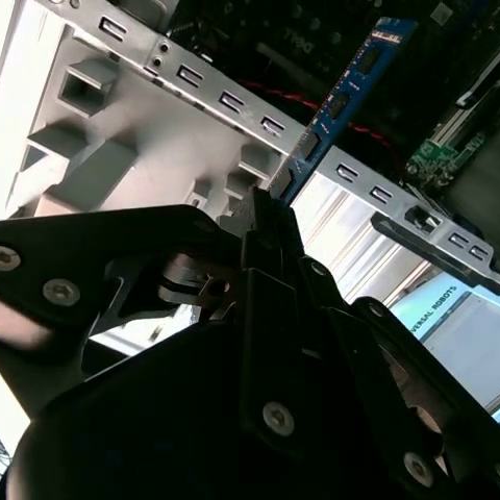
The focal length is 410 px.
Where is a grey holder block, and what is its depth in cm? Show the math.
Location: (89, 78)
Edge pixels: (64, 75), (109, 93)
Size in the image = √((109 - 64)² + (93 - 75)²) = 48 px
Physical size ≈ 3.7 cm
Distance from the camera = focal length · physical size / size in the image = 410 · 3.7 / 48 = 31.6 cm
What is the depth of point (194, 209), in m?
0.12
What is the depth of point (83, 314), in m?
0.08
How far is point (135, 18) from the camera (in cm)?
17.8
